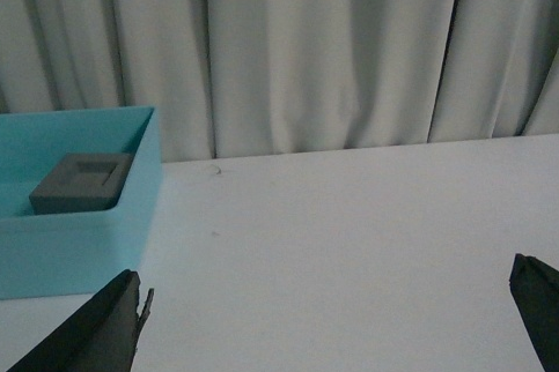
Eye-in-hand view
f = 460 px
> If this photo were mirrored left to right, would the matte gray square-recessed cube at pixel (86, 181) end up on the left half? Return JSON.
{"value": "no"}
> If this photo were flipped top to bottom, which half would the matte gray square-recessed cube at pixel (86, 181) appear in, left or right? Return JSON.
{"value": "left"}
